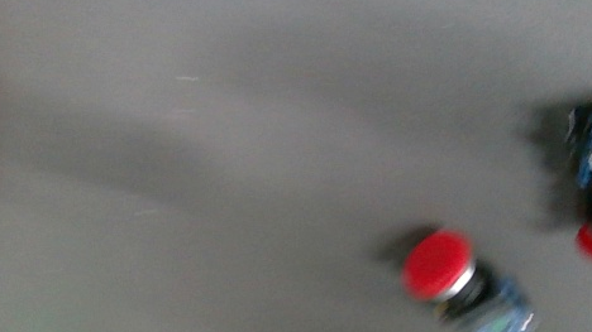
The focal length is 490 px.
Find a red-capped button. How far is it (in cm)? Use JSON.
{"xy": [438, 259], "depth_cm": 27.3}
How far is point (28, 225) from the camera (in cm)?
30.2
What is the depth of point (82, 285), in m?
0.328
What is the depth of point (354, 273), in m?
0.302
